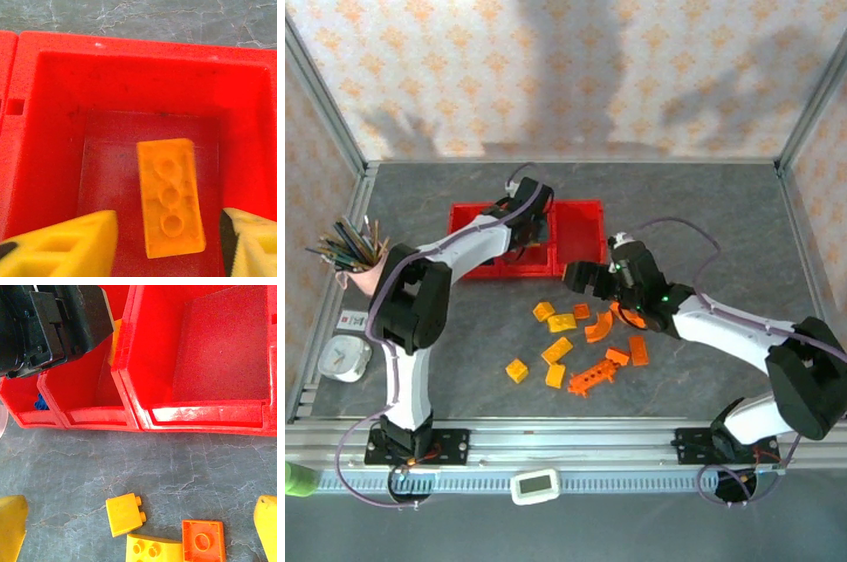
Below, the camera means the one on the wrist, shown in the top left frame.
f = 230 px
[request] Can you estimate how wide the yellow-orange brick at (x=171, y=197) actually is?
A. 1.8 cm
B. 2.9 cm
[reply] B. 2.9 cm
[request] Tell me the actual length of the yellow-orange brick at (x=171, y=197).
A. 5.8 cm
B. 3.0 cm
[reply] A. 5.8 cm
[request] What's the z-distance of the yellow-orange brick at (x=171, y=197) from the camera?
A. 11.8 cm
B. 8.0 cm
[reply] A. 11.8 cm
